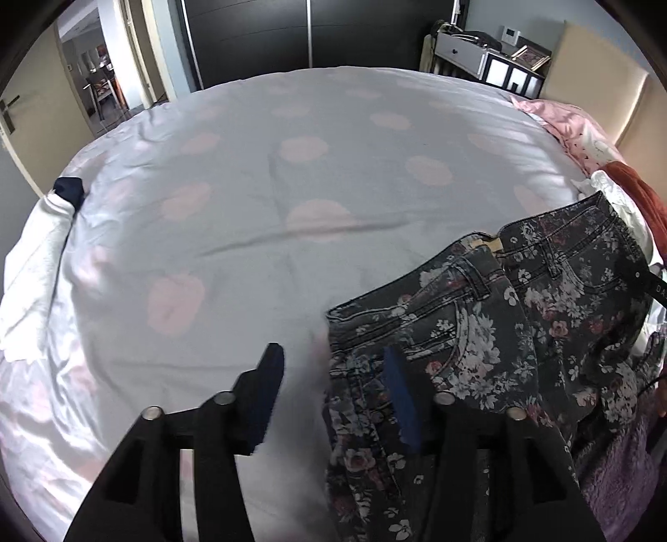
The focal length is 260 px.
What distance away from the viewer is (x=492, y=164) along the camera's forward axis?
0.334m

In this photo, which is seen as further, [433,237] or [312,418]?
[433,237]

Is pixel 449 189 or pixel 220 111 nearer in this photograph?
pixel 449 189

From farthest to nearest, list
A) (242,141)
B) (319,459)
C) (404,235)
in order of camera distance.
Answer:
(242,141) → (404,235) → (319,459)

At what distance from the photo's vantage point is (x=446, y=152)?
33.6 cm

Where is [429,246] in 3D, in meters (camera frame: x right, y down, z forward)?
(0.099, -0.036, 0.251)

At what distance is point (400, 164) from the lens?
31.3cm

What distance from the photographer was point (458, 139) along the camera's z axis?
0.361m

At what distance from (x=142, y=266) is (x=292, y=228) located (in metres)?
0.181

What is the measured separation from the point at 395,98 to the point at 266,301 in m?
0.489

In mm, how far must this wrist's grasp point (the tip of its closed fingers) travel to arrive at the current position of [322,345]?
77

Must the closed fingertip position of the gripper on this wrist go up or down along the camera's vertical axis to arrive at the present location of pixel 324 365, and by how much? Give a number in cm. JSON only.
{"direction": "down", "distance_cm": 3.2}

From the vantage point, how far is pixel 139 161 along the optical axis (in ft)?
1.099

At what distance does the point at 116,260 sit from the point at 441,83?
0.843m

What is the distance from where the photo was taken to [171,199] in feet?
0.924

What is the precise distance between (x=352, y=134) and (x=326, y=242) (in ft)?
0.688

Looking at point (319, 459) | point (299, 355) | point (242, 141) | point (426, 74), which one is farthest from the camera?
point (426, 74)

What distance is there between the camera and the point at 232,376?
18.9 centimetres

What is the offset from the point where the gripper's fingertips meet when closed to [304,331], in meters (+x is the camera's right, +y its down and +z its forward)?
(-0.024, 0.007, 0.081)

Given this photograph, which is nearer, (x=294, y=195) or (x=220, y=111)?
(x=294, y=195)

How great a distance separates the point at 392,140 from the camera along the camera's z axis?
34.1cm

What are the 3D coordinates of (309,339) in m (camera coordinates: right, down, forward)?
(-0.020, 0.048, 0.208)

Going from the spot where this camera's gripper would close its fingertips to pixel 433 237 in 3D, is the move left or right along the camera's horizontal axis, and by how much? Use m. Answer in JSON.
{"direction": "right", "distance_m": 0.106}

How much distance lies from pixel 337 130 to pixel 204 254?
0.895 feet

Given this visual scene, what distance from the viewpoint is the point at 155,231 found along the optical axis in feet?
0.843

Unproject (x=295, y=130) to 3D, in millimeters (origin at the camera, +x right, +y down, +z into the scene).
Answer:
(-60, -236, 349)

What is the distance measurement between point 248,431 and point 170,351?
0.583 feet
